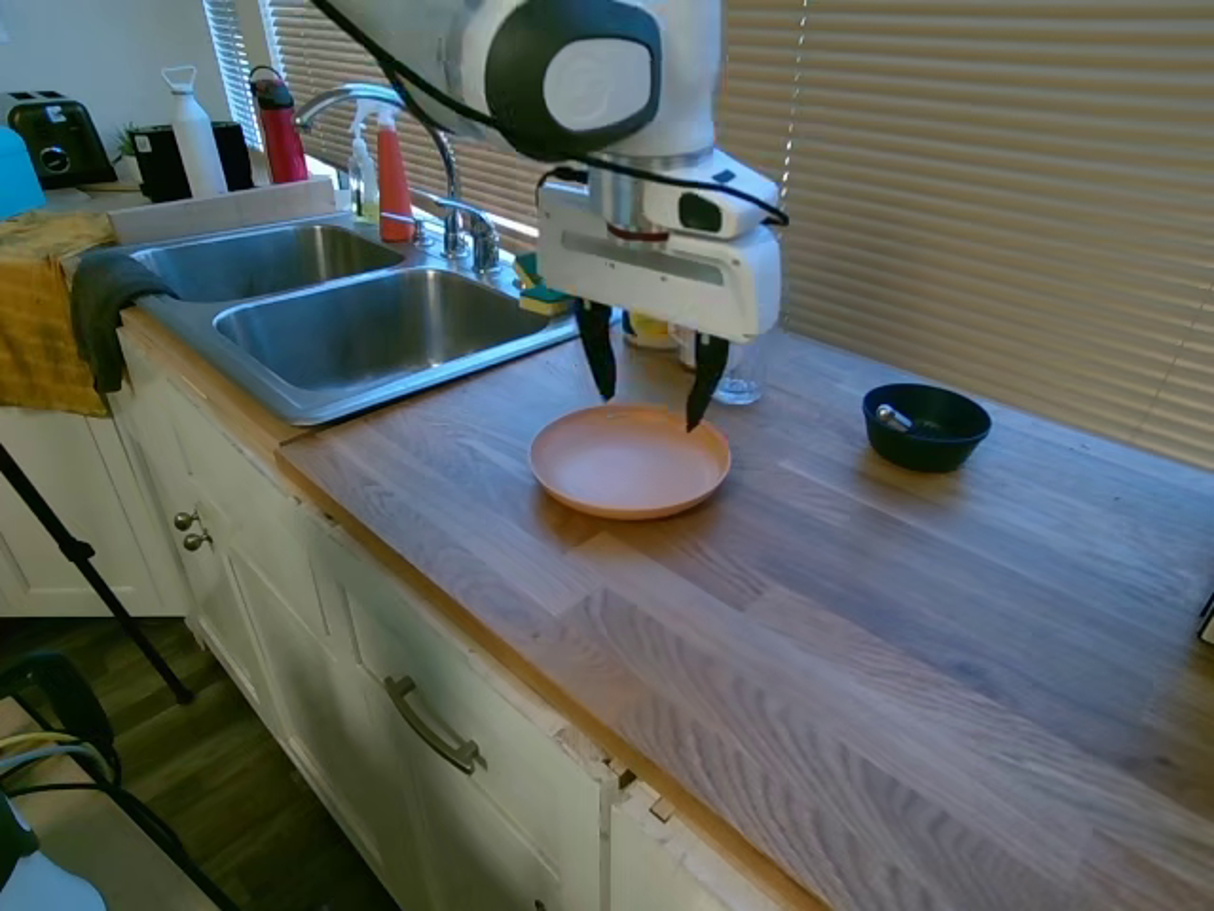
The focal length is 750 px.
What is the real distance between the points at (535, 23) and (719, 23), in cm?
13.6
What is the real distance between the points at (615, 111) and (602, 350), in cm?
22.7
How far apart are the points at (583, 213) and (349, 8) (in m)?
0.19
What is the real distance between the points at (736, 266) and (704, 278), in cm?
3.1
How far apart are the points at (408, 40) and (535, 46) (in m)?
0.12
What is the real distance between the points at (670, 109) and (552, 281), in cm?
18.1
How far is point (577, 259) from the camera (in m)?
0.57
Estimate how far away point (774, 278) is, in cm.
50.5
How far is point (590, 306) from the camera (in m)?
0.60
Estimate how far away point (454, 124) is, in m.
0.46
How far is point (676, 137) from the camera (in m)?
0.47
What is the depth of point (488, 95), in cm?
39.4
